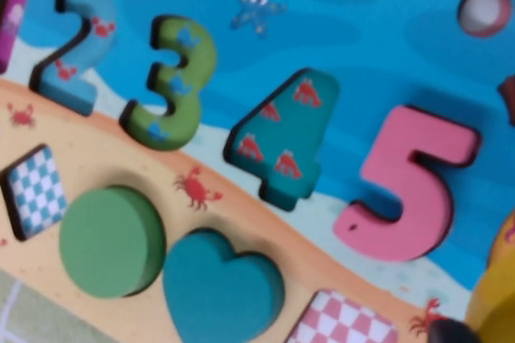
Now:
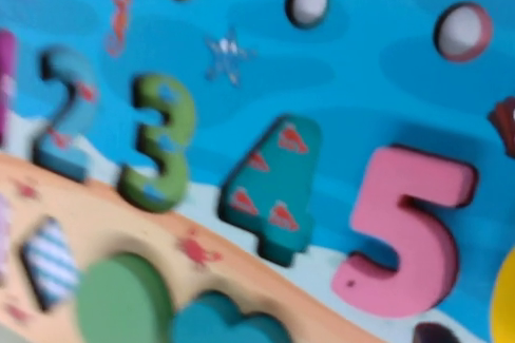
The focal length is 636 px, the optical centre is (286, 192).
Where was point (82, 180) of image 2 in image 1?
[86, 113]
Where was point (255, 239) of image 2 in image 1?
[259, 182]
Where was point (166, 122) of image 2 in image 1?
[183, 65]
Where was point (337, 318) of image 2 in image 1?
[330, 262]
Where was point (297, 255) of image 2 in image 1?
[298, 201]
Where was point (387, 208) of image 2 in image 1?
[399, 161]
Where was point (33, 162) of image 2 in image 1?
[34, 90]
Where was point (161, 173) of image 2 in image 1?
[170, 113]
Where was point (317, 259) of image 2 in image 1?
[318, 205]
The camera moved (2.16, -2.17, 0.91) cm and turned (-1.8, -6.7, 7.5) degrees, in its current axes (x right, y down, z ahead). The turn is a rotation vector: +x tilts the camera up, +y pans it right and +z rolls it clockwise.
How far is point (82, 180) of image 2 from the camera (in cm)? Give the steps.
Same point in image 1: (86, 113)
Lens distortion: small
Without the rotation = (86, 113) rotated by (1.8, 6.7, -7.5) degrees = (155, 117)
Shift in x = 155 - 82 = 73 px
Pixels from centre = 155 - 286 = -131 px
Depth = (focal length * move right - pixels from centre * move ahead) / shift = (636 * 2.16 - (-131) * 0.91) / 73 = (1373.76 - (-119.21)) / 73 = 1492.97 / 73 = 20.5 cm
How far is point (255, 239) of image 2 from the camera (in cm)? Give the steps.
Same point in image 1: (259, 182)
Lens distortion: small
Without the rotation = (259, 182) rotated by (1.8, 6.7, -7.5) degrees = (331, 161)
Shift in y = 161 - 239 = -78 px
Pixels from centre = 161 - 192 = -31 px
Depth = (focal length * move down - pixels from centre * move ahead) / shift = (636 * (-2.17) - (-31) * 0.91) / (-78) = (-1380.12 - (-28.21)) / (-78) = -1351.91 / (-78) = 17.3 cm
